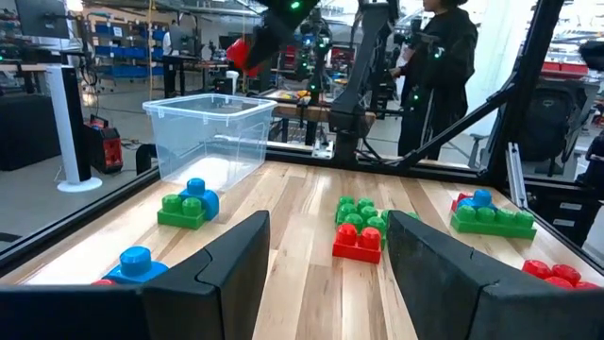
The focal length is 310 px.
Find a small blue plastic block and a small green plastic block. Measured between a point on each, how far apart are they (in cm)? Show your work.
Small blue plastic block: at (195, 190), depth ≈ 46.6 cm
Small green plastic block: at (181, 213), depth ≈ 44.6 cm
Offset in the image plane ≈ 3.6 cm
Depth offset = 46.6 - 44.6 = 2.0 cm
Straight-line distance = sqrt(offset in the image plane^2 + depth offset^2) = sqrt(3.6^2 + 2.0^2) = 4.1 cm
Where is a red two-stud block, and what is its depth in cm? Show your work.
Position in the image: (355, 246)
Edges: (335, 239), (380, 246)
Apparent size = sqrt((380 - 335)^2 + (246 - 239)^2) = 46 px
Actual size ≈ 5.9 cm
Depth = focal length * actual size / apparent size = 310 * 5.9 / 46 = 39.8 cm
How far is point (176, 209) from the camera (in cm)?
44.6
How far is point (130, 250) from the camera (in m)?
0.296
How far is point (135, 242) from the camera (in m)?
0.402
